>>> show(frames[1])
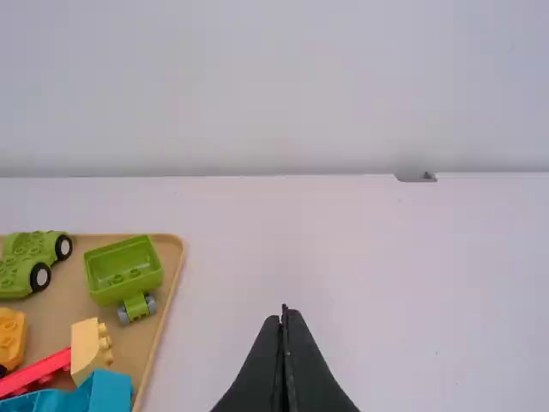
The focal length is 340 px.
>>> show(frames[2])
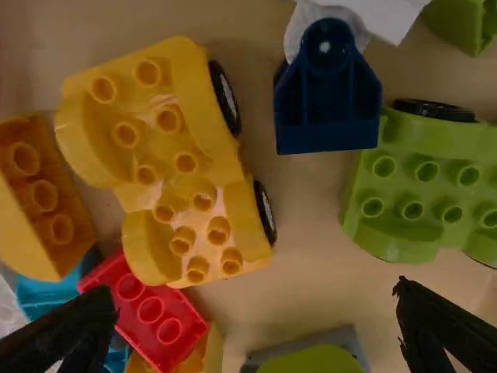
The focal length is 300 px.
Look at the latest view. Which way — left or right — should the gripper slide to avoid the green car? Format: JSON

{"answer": "left"}

